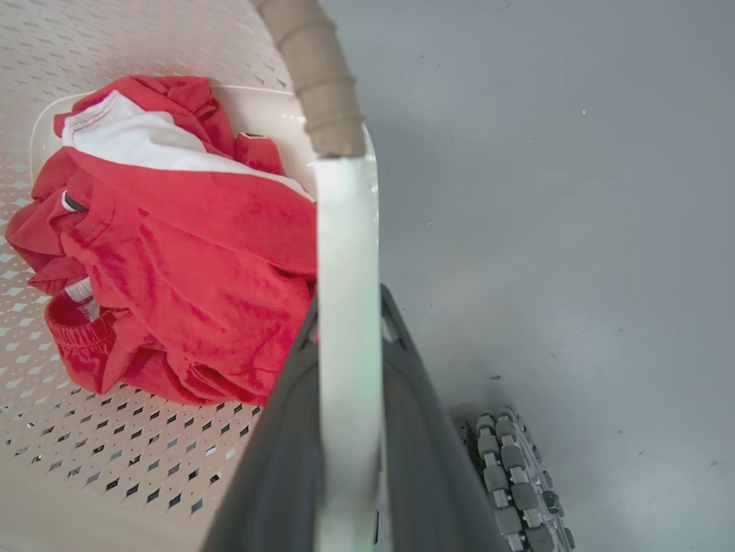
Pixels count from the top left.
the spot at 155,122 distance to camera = 177 millimeters
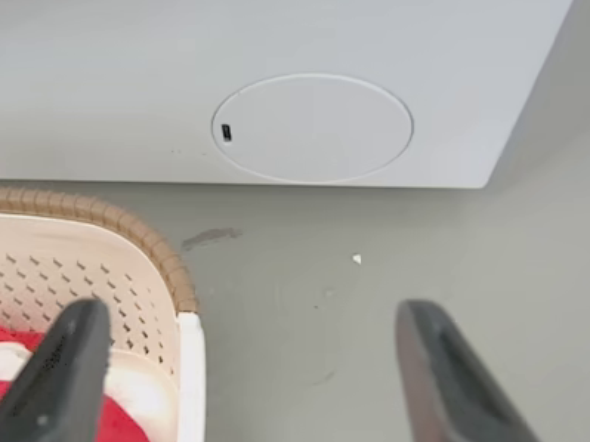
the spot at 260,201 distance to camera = 514 millimeters
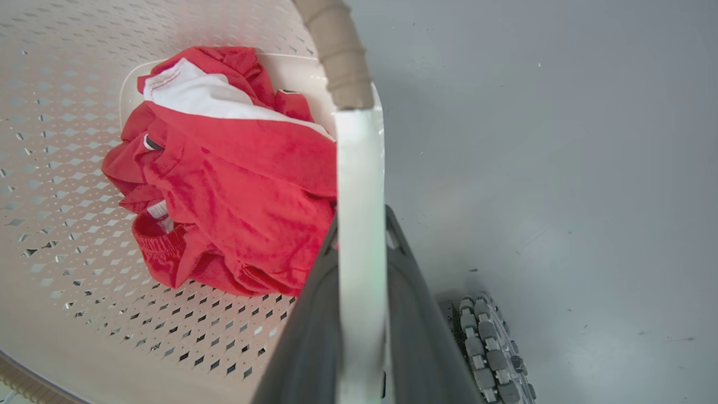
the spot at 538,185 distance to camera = 238 millimeters
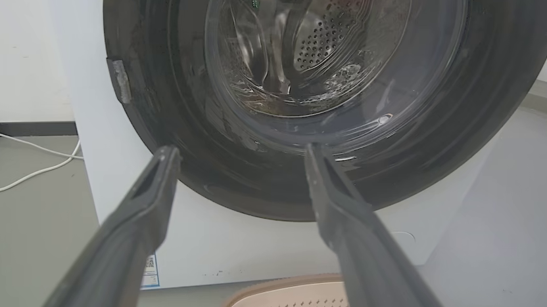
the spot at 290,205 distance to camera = 472 millimeters
